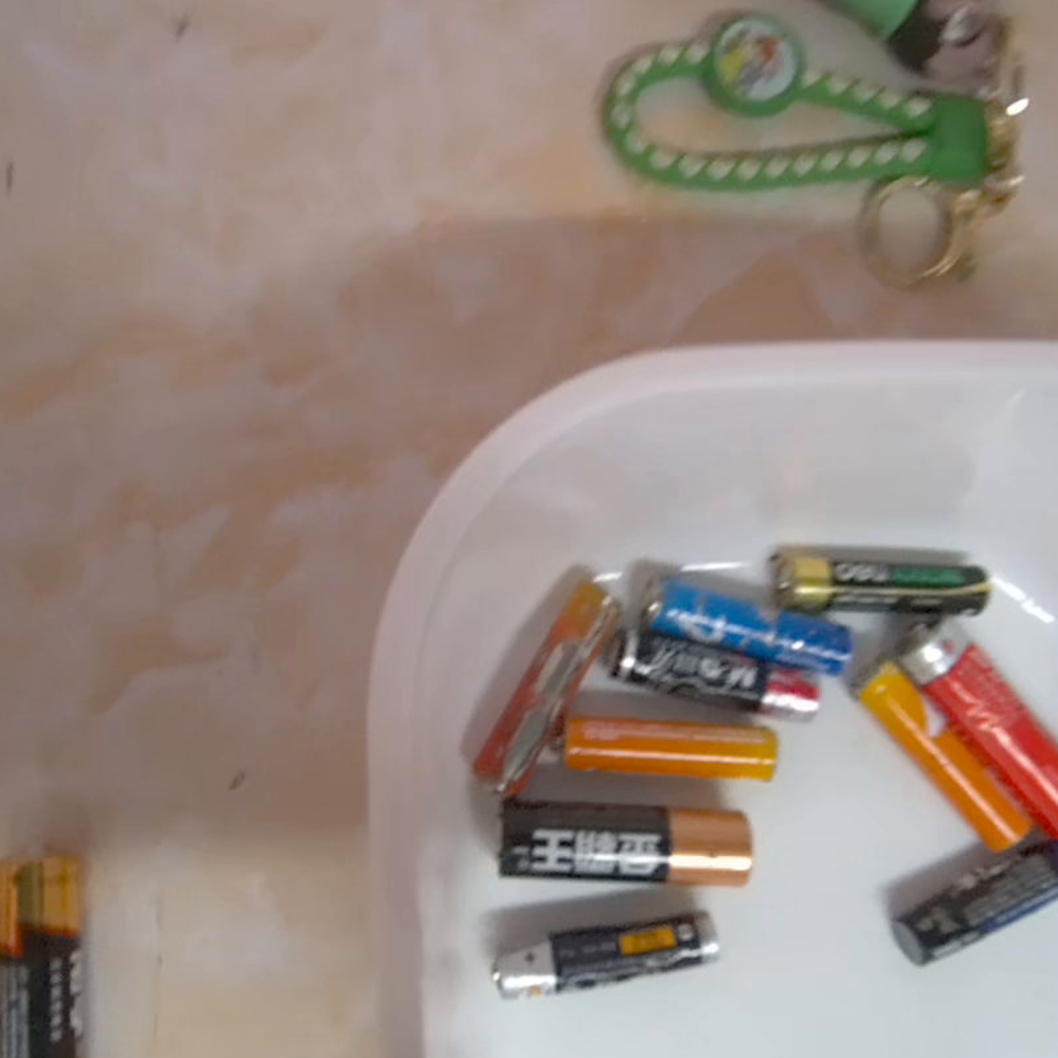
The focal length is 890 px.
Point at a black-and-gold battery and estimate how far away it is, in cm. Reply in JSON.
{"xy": [37, 971], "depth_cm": 15.4}
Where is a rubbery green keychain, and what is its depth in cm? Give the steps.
Position in the image: (942, 147)
Edge pixels: (615, 70), (995, 211)
Apparent size = √((995 − 615)² + (211 − 70)²) = 405 px
Actual size ≈ 9.2 cm
Depth = focal length × actual size ÷ apparent size = 890 × 9.2 ÷ 405 = 20.2 cm
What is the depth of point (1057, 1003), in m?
0.185
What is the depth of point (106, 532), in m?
0.177
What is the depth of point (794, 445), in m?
0.158
